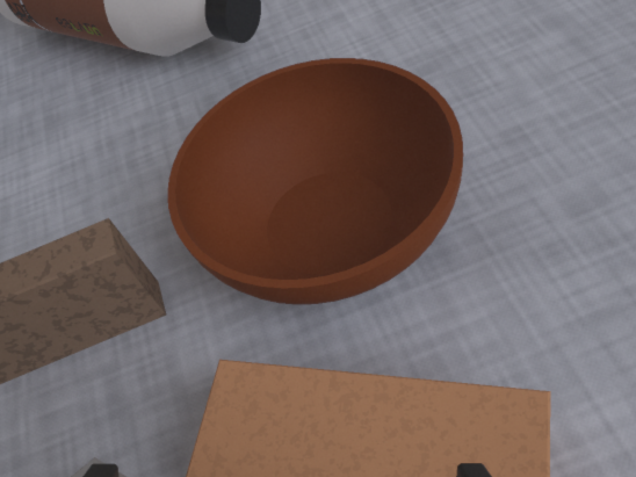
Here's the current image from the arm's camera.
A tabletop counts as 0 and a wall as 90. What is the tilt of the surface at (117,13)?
70°

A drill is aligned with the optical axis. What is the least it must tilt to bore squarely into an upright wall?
52°

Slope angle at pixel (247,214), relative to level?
36°

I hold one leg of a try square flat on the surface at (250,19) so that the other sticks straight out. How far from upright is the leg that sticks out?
90°

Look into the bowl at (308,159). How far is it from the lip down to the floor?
3.9cm

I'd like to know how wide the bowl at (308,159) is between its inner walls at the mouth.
10.7cm

